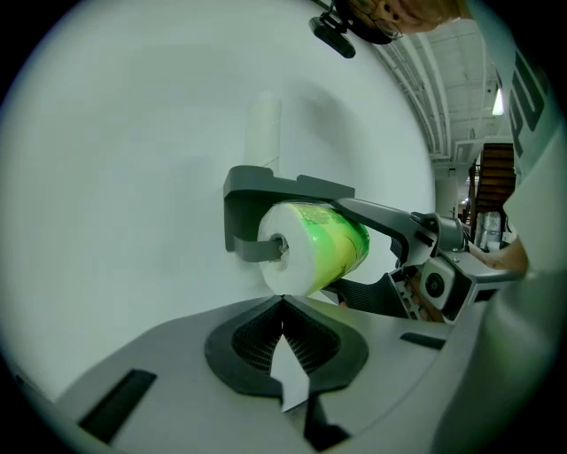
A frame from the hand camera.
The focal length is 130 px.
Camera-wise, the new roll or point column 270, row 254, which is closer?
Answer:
The new roll sits closer.
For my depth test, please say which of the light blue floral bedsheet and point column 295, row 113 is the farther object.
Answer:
I don't see a light blue floral bedsheet.
